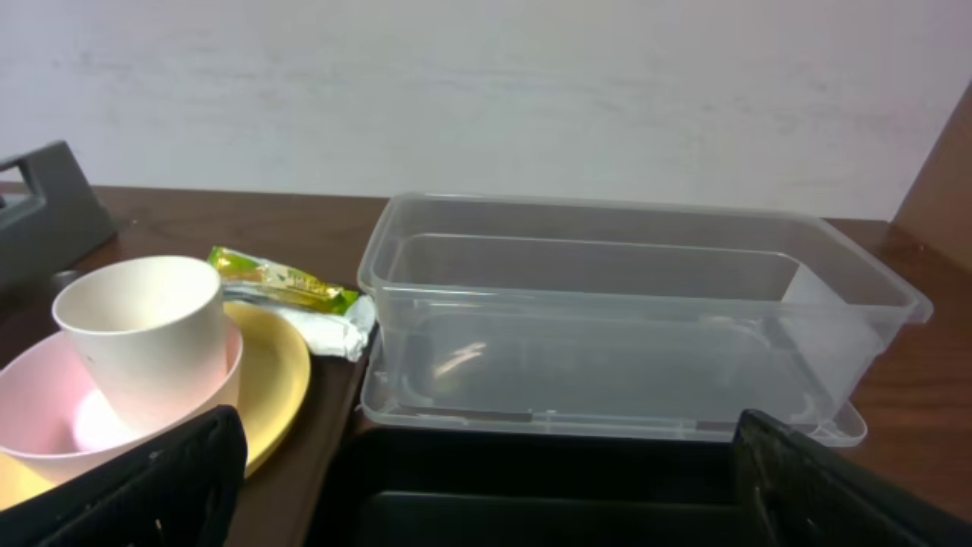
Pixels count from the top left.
Input: Check: the pink bowl at (66, 433) lies to the left of the end effector? Return a boolean.
Output: true
Input: How far is the fingertip position from the yellow plate at (275, 380)? Reply in plain English.
Output: The gap between the jaw tips and the yellow plate at (275, 380) is about 25.6 cm.
Input: What distance is the white cup at (149, 359) from the robot's fingertips? Reply in plain English.
Output: Measured at the fingertips, my distance to the white cup at (149, 359) is 21.8 cm.
Input: How far must the end effector move forward until its tips are level with the pink bowl at (66, 433)? Reply in plain English.
Output: Measured along the approach axis, the fingertips are short of the pink bowl at (66, 433) by 13.8 cm.
